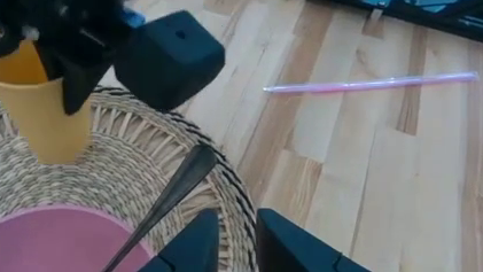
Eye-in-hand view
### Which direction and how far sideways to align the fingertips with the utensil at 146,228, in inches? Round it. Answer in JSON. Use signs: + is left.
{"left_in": 2}

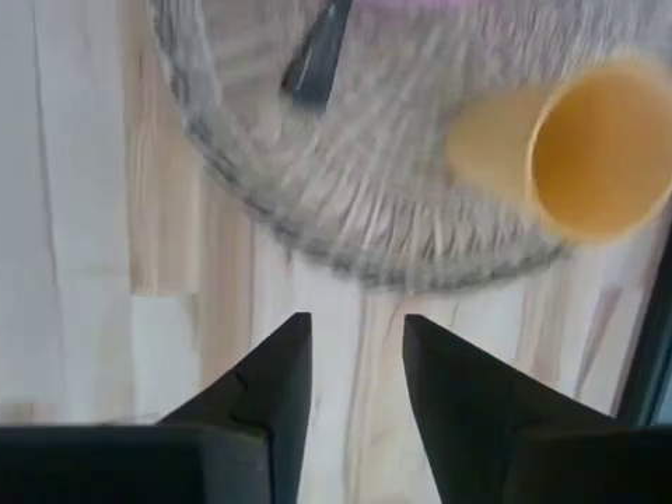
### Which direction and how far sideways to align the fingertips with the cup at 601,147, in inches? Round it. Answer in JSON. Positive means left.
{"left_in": -5}

